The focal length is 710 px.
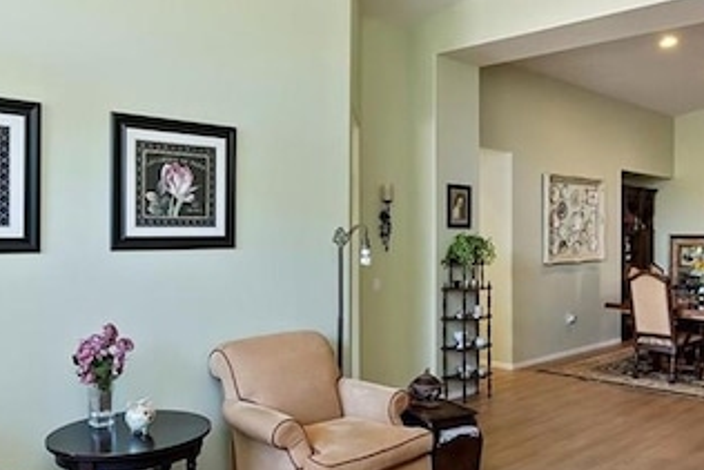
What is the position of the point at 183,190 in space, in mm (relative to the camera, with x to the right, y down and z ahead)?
(-840, -229, 3702)

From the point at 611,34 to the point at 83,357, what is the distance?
4027 millimetres

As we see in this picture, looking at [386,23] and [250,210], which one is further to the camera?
[386,23]

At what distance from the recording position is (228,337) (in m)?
3.89

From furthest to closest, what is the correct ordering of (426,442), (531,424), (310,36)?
(531,424), (310,36), (426,442)

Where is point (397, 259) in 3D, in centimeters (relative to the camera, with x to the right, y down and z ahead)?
(39, 20, 589)

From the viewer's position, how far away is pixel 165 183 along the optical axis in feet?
11.9

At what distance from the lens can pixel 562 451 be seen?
15.1 ft

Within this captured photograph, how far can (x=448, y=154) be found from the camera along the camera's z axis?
599cm

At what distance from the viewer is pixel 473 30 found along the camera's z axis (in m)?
5.38

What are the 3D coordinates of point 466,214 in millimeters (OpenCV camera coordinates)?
(1029, -180, 6207)

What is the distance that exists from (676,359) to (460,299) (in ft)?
7.81

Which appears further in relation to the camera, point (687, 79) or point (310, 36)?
point (687, 79)

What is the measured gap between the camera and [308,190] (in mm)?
4236

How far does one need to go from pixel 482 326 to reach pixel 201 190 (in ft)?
11.5

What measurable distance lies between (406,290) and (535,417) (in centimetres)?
146

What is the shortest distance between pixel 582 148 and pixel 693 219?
102 inches

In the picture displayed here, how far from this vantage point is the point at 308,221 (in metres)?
4.24

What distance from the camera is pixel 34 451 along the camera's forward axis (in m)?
3.24

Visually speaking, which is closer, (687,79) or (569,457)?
(569,457)

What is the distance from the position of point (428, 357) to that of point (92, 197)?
3.43 meters

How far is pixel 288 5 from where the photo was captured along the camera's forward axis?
162 inches

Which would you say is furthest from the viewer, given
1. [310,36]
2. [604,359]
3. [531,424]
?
[604,359]
